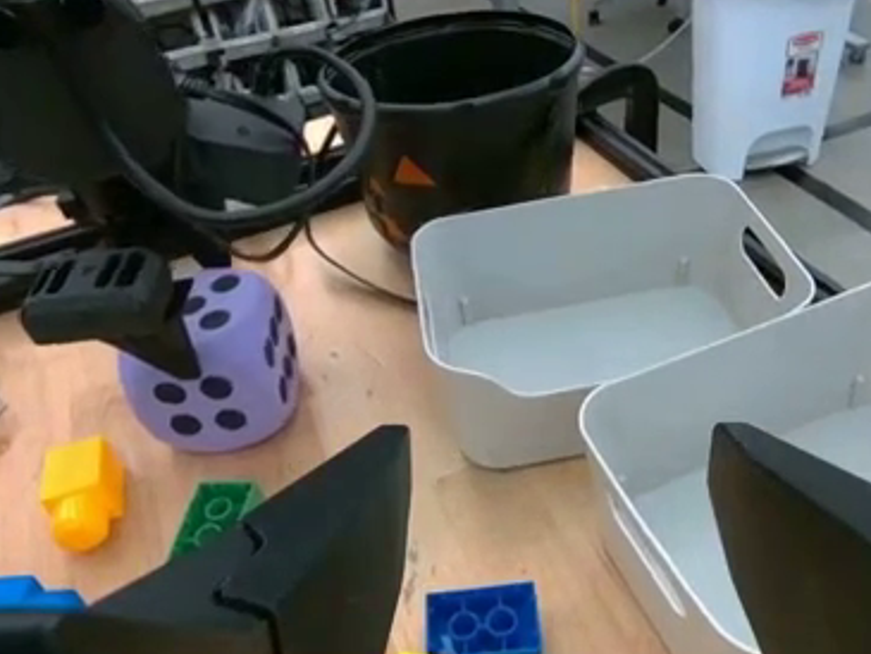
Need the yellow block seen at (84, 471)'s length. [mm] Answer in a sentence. My estimate is 58 mm.
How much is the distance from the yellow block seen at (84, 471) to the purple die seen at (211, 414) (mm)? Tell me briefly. approx 69 mm
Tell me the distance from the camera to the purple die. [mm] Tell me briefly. Somewhere near 420 mm.
